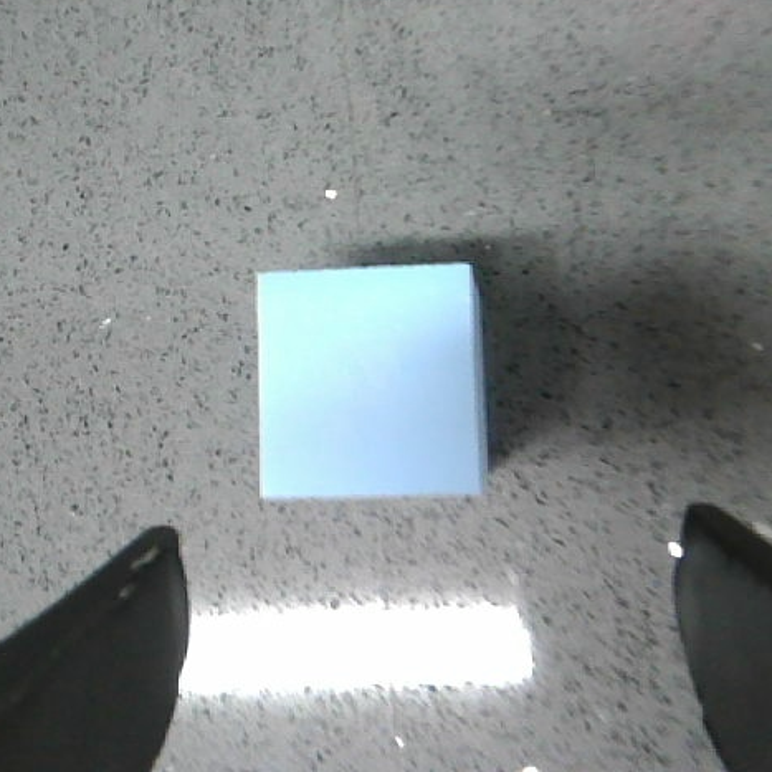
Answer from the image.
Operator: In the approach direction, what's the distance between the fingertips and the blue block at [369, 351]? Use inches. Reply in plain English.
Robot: In the gripper's forward direction, the gap from the tips to the blue block at [369, 351] measures 4.3 in.
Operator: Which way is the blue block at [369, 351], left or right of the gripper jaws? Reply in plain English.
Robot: Horizontally, the blue block at [369, 351] is offset from the gripper to the left.
